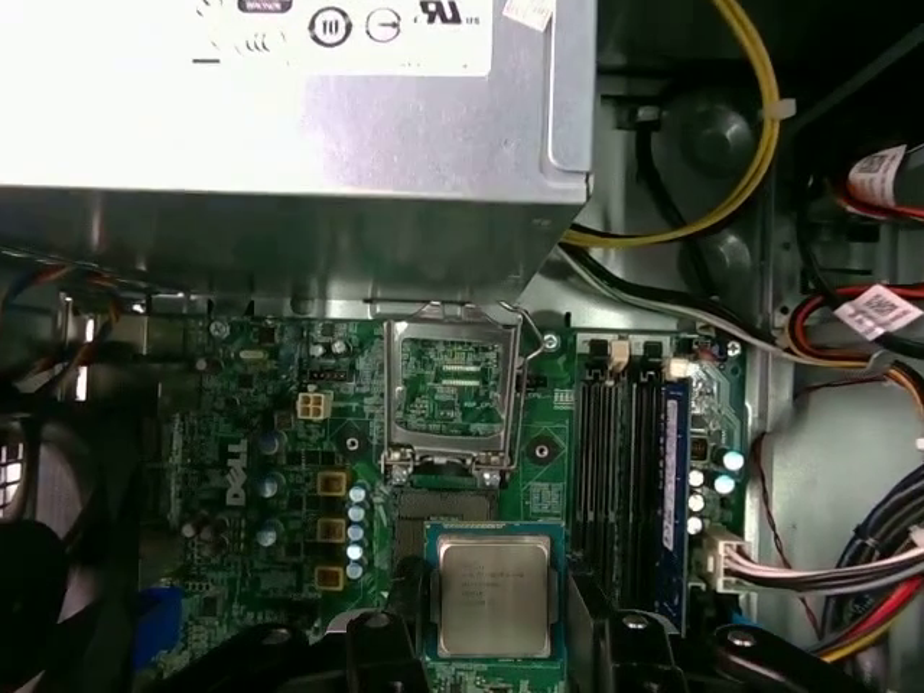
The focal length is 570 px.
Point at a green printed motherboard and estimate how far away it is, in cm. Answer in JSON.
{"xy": [306, 480], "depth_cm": 22.8}
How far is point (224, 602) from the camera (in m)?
0.227
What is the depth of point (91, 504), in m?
0.165
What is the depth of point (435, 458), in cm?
22.3
